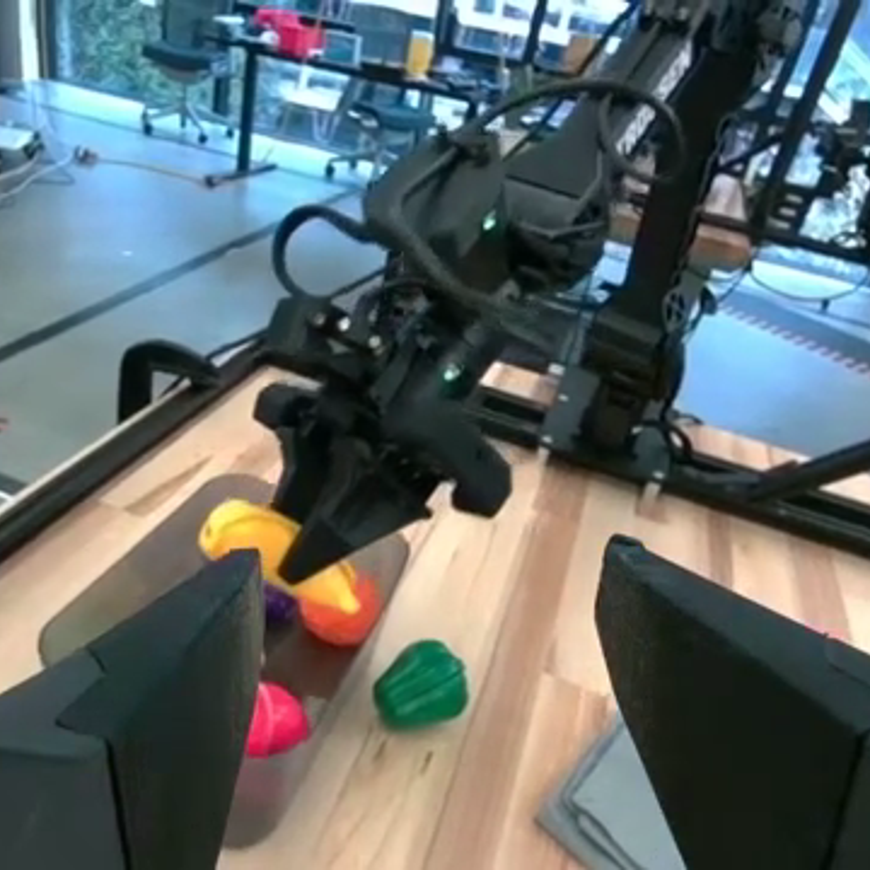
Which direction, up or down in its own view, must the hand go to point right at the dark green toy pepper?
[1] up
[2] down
[2]
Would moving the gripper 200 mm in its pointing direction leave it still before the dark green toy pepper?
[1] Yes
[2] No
[1]
